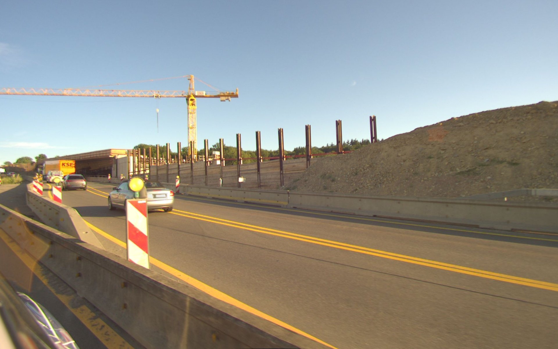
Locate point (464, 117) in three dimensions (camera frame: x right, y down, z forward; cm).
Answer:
(1189, -341, 1817)

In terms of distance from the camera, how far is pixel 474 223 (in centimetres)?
835

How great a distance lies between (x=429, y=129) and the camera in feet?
57.1

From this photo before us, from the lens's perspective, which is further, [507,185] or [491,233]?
[507,185]

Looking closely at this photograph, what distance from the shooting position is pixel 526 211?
7.63 meters

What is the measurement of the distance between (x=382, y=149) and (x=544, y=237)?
38.0 feet

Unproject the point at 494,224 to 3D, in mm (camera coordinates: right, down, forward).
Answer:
(6104, 1373, 8052)

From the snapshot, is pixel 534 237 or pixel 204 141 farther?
pixel 204 141

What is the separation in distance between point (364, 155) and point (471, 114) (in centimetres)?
692

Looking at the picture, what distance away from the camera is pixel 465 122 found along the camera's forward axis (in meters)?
16.9

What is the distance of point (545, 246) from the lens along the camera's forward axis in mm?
6063

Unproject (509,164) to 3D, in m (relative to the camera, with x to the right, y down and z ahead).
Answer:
(10.18, -0.39, 12.57)

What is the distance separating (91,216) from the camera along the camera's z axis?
1167cm

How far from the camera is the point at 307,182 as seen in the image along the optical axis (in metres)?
19.3

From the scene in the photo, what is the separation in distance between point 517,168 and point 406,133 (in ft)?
22.7

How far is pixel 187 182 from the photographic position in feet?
128

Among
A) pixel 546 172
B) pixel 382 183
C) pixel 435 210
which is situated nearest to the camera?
pixel 435 210

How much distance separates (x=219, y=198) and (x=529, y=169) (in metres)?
15.7

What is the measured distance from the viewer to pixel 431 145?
53.4ft

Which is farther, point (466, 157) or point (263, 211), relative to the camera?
point (466, 157)

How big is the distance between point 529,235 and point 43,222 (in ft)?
48.3

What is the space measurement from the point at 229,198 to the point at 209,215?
6528mm

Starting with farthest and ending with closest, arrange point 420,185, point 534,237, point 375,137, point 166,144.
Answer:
point 166,144, point 375,137, point 420,185, point 534,237
